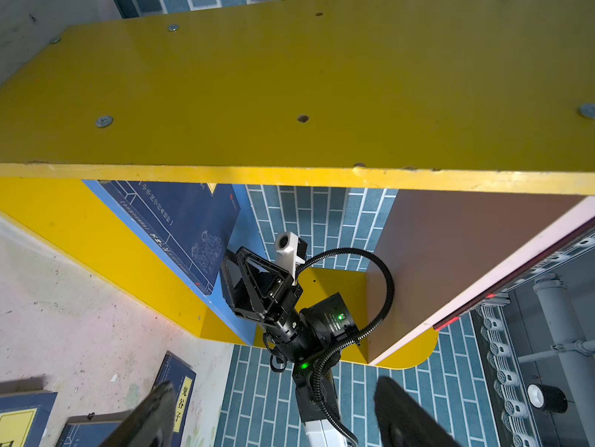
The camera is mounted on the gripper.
- gripper tip distance to the topmost book: 18.9 cm
